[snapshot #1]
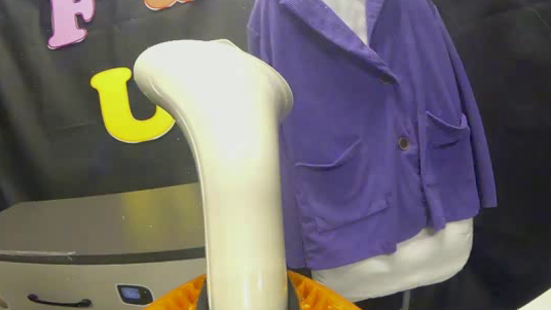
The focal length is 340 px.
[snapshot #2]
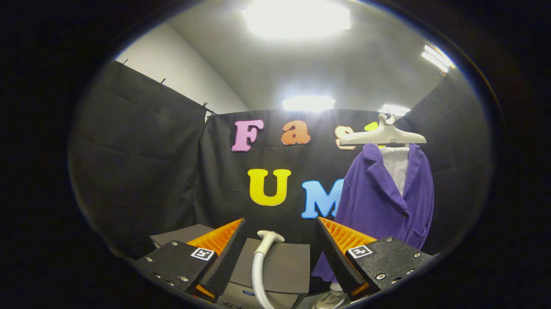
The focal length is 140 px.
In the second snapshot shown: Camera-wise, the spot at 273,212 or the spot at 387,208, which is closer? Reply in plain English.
The closer one is the spot at 387,208.
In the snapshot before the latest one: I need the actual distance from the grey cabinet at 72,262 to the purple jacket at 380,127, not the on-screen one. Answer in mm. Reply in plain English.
Roughly 511 millimetres in a straight line.
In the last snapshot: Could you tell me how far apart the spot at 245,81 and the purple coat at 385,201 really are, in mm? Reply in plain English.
They're about 2707 millimetres apart.
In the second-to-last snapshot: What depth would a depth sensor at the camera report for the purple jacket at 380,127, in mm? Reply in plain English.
Its depth is about 539 millimetres.
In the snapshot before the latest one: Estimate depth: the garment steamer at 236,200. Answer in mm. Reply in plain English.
It's 128 millimetres away.
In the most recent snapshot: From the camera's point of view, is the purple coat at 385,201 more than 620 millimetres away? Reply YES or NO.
NO
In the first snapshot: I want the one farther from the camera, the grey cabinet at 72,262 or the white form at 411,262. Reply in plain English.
The white form, I'd say.
